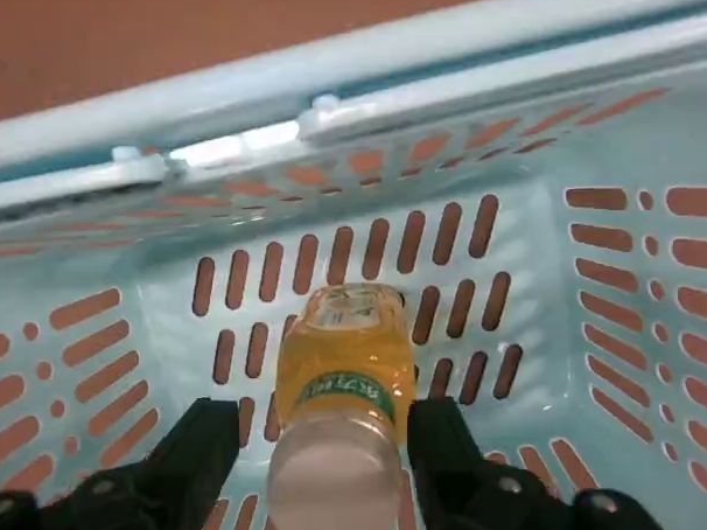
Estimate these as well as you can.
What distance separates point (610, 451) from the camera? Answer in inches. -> Roughly 9.4 inches
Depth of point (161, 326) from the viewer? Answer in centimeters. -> Roughly 28.4 centimeters
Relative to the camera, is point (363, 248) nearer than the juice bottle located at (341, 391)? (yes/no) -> No
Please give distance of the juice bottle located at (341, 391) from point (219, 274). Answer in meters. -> Roughly 0.153 meters
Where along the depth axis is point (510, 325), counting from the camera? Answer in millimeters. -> Roughly 280 millimeters
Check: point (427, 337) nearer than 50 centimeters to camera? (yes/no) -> Yes
